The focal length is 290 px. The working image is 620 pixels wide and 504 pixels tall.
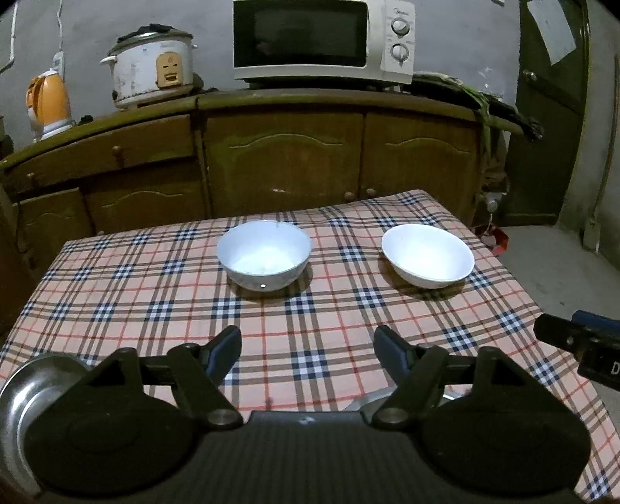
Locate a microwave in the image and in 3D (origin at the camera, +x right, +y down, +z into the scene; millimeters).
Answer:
[324,39], at (36, -535, 531)

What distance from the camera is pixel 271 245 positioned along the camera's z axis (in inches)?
16.85

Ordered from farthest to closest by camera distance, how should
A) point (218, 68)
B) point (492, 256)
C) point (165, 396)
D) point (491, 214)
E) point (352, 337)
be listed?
point (218, 68)
point (491, 214)
point (492, 256)
point (352, 337)
point (165, 396)

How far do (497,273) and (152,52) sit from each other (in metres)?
0.958

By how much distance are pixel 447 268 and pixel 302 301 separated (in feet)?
0.767

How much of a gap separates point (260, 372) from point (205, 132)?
1.740 ft

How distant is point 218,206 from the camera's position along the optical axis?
68.5cm

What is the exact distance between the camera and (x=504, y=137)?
1114mm

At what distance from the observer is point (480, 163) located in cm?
67.4

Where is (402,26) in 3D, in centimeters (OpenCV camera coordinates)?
(23.0, -58.8, 50.5)

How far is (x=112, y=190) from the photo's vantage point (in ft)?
2.011

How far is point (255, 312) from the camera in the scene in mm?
368

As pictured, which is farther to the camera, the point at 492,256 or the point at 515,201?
the point at 515,201

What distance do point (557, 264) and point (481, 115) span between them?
1.226m

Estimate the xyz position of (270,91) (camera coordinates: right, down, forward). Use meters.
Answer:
(-0.083, -0.378, 0.544)

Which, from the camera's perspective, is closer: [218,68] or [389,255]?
[389,255]

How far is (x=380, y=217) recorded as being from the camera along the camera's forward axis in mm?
575

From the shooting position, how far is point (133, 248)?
47.8 centimetres
